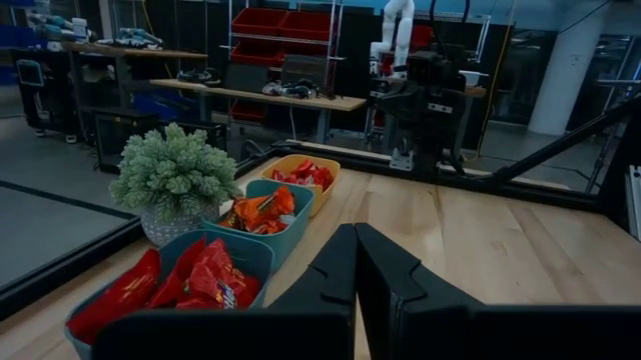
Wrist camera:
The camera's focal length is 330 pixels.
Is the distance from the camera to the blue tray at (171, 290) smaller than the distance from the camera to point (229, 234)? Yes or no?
Yes
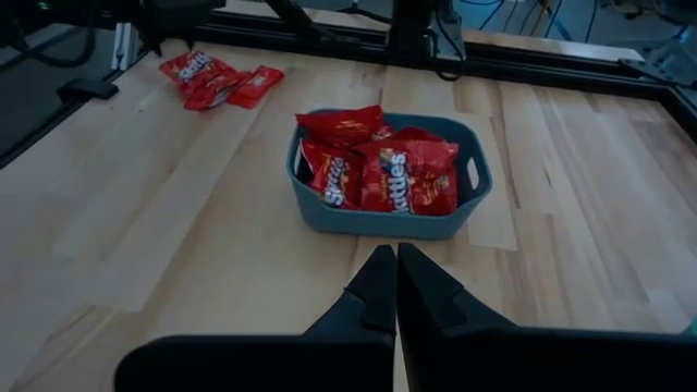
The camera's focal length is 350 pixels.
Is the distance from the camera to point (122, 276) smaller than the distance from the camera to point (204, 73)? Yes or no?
Yes
